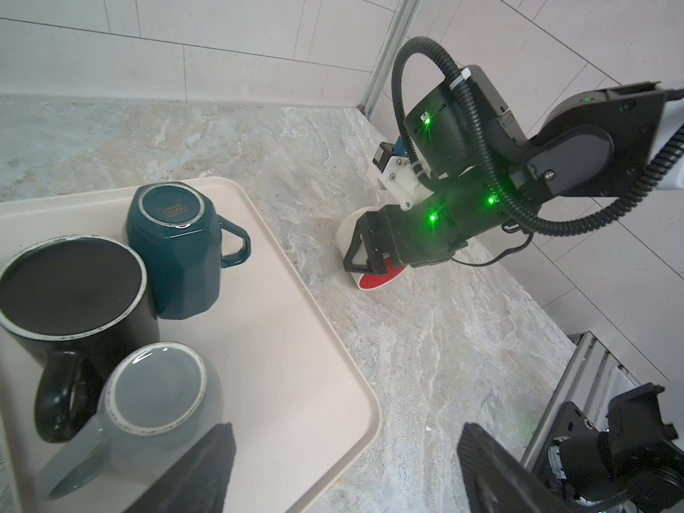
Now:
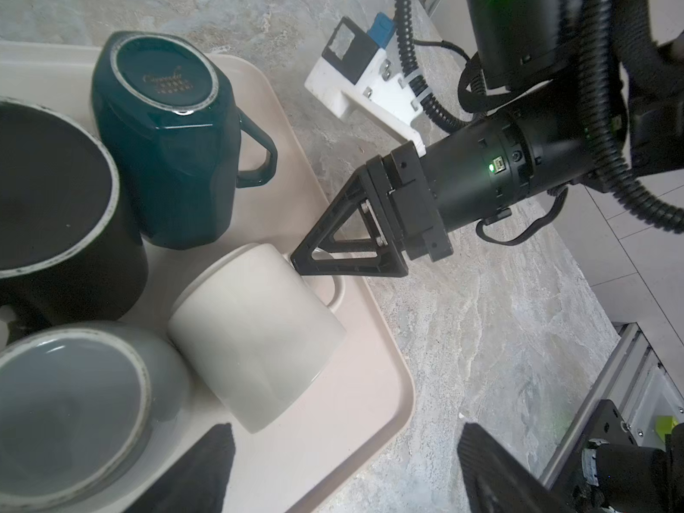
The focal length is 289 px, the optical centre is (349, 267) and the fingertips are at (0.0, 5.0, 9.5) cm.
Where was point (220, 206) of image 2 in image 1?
[210, 283]
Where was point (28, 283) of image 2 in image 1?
[97, 340]
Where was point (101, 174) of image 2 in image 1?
[135, 268]
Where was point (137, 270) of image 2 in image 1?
[153, 335]
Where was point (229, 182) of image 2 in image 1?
[215, 266]
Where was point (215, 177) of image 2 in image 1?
[206, 263]
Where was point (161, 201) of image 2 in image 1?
[169, 284]
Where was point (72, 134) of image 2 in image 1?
[116, 249]
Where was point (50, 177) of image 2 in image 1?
[105, 275]
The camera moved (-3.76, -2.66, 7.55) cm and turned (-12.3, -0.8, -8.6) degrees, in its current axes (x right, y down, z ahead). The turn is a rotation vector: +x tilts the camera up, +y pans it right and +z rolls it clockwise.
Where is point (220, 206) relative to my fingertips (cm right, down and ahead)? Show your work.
Same point in image 1: (210, 283)
Lens distortion: small
Corrected for the turn = (210, 283) rotated by (12.3, 0.8, 8.6) degrees = (216, 200)
Parallax in y = 200 - 206 = -6 px, too small to triangulate
Estimated depth ≈ 20.1 cm
Right of the camera ≈ -9.0 cm
Down from the camera ≈ -3.9 cm
Offset = (right, down, depth) - fingertips = (-9.0, -3.9, 20.1) - (0.0, 5.0, 9.5) = (-9.0, -8.9, 10.6) cm
Between the fingers? no
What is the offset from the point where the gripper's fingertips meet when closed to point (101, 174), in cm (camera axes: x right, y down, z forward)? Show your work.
Same point in image 1: (135, 268)
Lens distortion: small
Corrected for the turn = (135, 268) rotated by (12.3, 0.8, 8.6) degrees = (141, 173)
Parallax in x = 141 - 101 = 40 px
Pixels from centre = 141 - 349 = -208 px
Depth = (focal length × move right - pixels from centre × move ahead) / parallax = (289 × (-3.76) - (-208) × 7.55) / 40 = (-1086.64 - (-1570.4)) / 40 = 483.76 / 40 = 12.1 cm
Right of the camera ≈ -10.4 cm
Down from the camera ≈ -3.6 cm
Offset = (right, down, depth) - fingertips = (-10.4, -3.6, 12.1) - (0.0, 5.0, 9.5) = (-10.4, -8.6, 2.6) cm
Between the fingers? no
